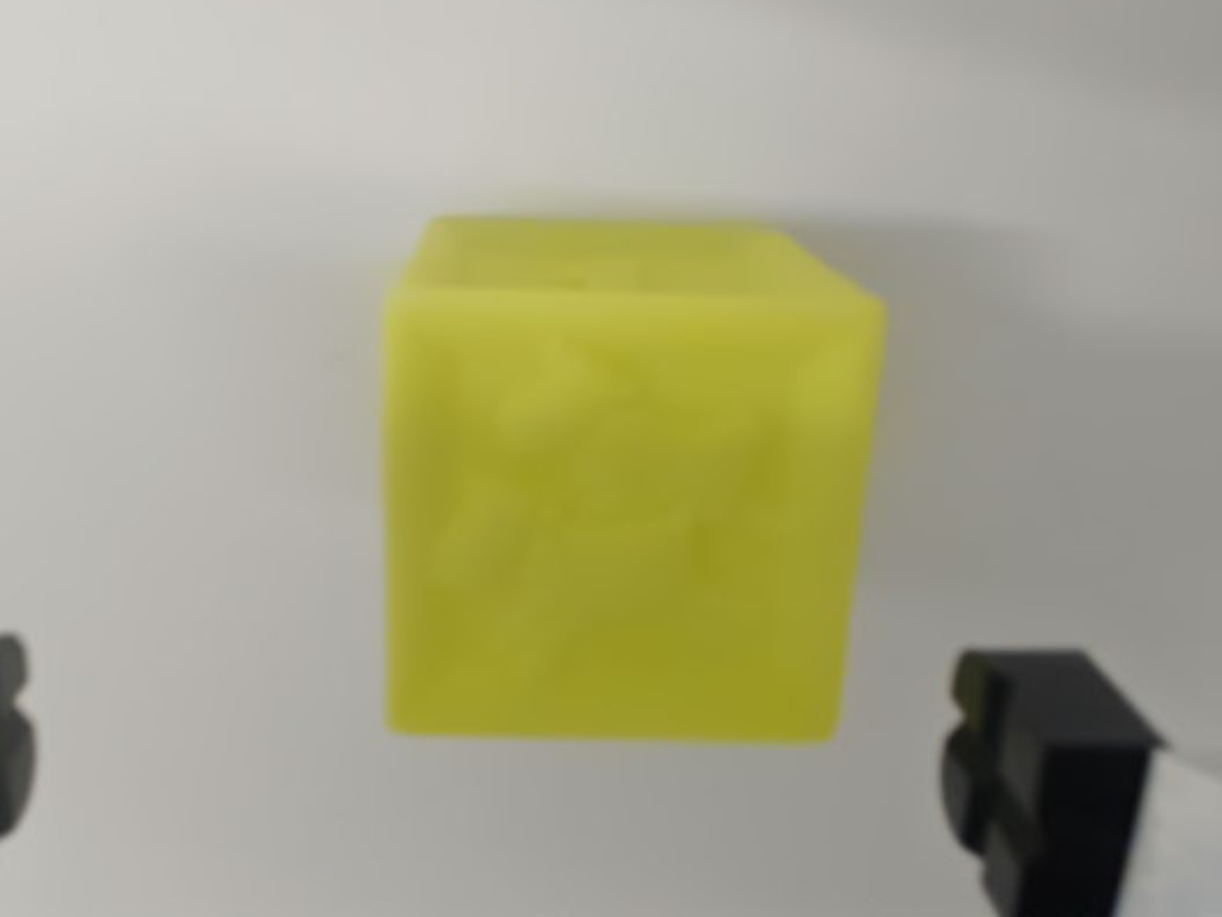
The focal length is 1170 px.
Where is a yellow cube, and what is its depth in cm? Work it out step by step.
Position in the image: (632, 406)
Endpoints: (387, 475), (863, 483)
Size in the image = √((863 - 387)² + (483 - 475)²) = 476 px
True size ≈ 5.4 cm
Depth = focal length × true size / size in the image = 1170 × 5.4 / 476 = 13.3 cm
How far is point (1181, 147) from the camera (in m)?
0.17
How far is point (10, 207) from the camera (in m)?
0.17
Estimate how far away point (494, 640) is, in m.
0.14
